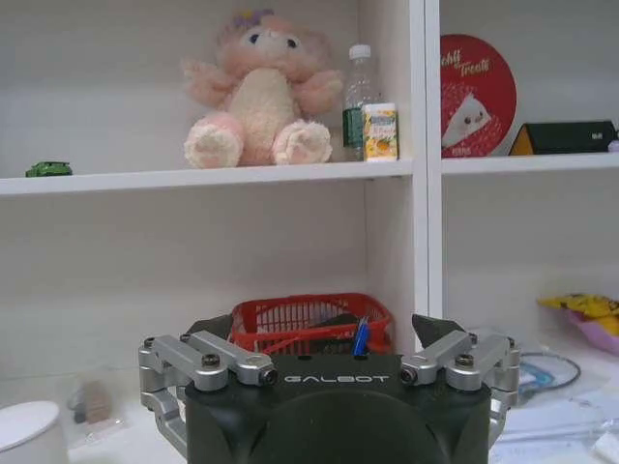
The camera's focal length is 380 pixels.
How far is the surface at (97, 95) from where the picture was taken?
64.9 cm
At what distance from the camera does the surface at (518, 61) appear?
72.1 cm
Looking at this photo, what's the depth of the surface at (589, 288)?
79.5 cm
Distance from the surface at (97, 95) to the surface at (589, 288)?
103.8 cm
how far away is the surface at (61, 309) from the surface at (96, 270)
9.8 cm
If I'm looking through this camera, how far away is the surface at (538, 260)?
77.6 cm
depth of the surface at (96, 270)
68.3 cm
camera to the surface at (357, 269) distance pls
73.4 cm
